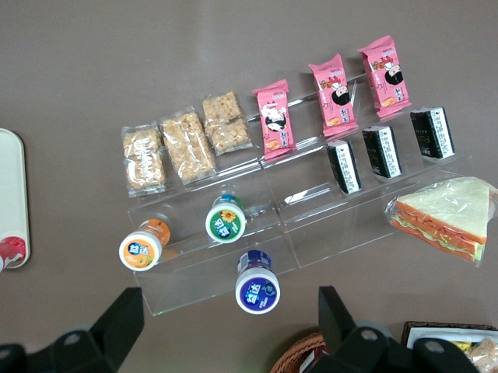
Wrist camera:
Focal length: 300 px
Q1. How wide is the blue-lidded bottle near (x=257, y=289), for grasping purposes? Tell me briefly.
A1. The physical width of the blue-lidded bottle near (x=257, y=289) comes out to 5.2 cm.

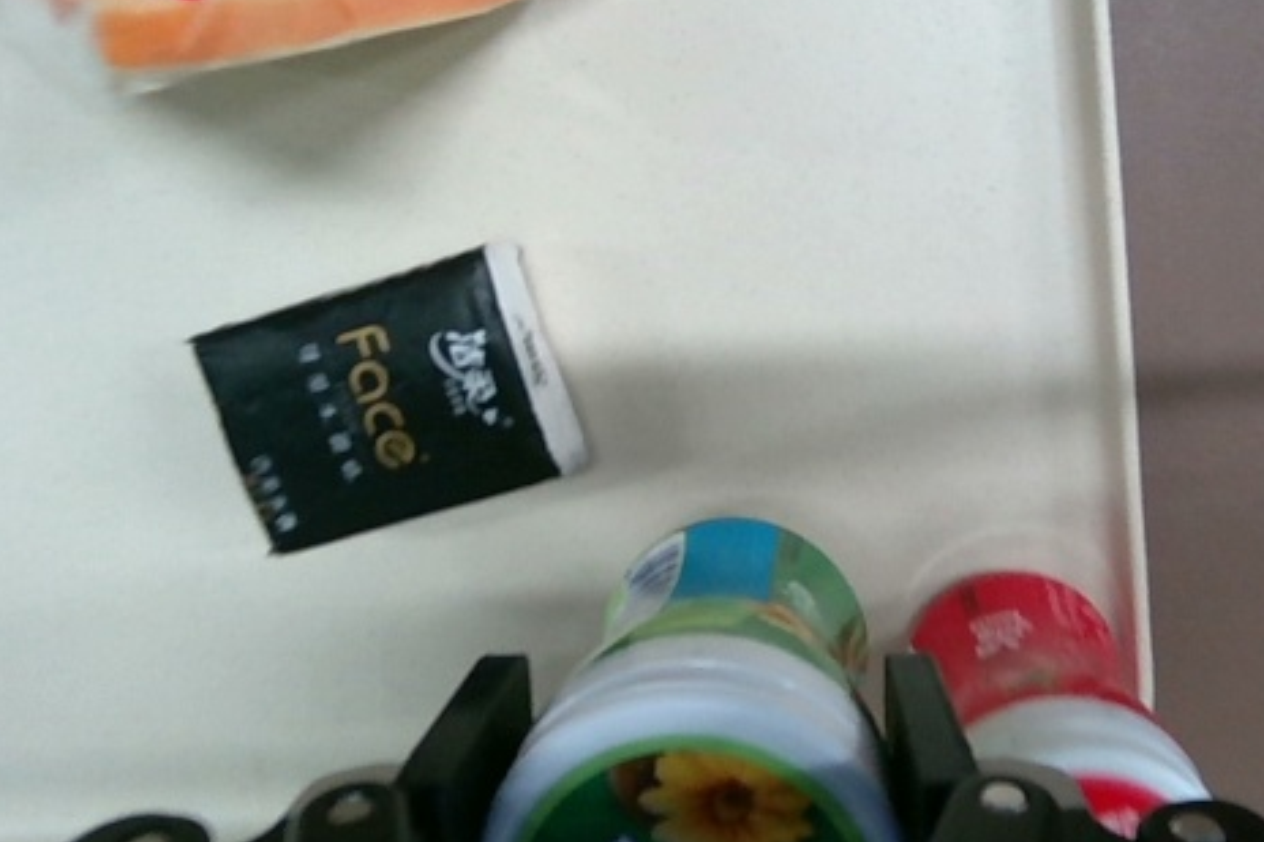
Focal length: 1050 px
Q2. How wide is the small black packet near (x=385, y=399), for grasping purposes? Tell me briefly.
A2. The physical width of the small black packet near (x=385, y=399) comes out to 7.3 cm.

